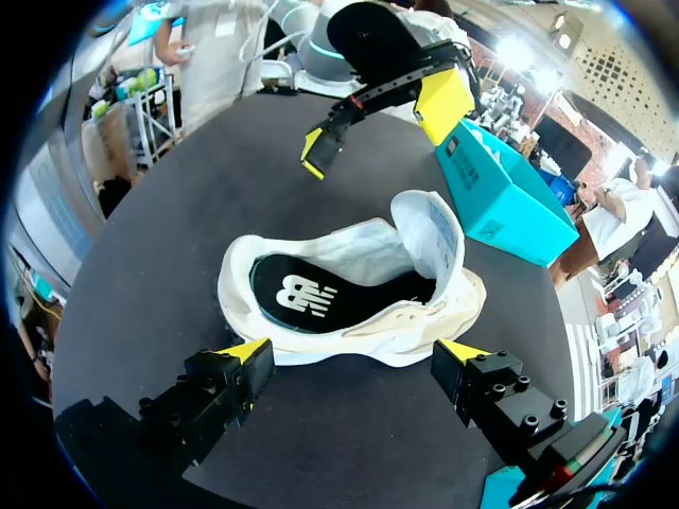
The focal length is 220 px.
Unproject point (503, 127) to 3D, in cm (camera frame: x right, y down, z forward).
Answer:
(291.6, -261.0, 307.2)

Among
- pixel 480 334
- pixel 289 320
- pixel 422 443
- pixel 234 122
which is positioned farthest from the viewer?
pixel 234 122

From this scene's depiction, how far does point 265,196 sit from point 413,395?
329 mm

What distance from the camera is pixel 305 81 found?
3.322 ft

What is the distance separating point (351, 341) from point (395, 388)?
114 millimetres

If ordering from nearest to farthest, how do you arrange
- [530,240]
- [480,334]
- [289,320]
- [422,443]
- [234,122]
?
[289,320] → [422,443] → [480,334] → [530,240] → [234,122]

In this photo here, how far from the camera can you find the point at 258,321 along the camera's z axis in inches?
5.07

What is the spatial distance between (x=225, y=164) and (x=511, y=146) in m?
5.146

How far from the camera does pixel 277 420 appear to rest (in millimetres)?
160

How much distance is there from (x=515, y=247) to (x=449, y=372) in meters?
0.431

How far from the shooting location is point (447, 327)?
0.654 ft

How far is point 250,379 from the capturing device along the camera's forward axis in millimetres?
76

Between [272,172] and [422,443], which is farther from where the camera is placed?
[272,172]

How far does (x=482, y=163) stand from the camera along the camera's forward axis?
1.157 feet

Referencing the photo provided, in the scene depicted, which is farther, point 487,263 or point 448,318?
point 487,263

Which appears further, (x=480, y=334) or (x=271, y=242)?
(x=480, y=334)

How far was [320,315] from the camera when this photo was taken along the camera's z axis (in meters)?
0.164

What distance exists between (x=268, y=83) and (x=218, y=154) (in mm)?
1638

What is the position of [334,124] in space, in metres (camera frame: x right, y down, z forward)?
(-0.016, -0.110, 0.156)

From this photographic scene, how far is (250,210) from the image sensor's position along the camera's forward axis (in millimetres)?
287

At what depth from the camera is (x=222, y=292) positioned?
12.7cm

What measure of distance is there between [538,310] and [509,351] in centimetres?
16.0

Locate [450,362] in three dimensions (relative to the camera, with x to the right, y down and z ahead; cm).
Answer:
(4.3, 4.5, 8.6)
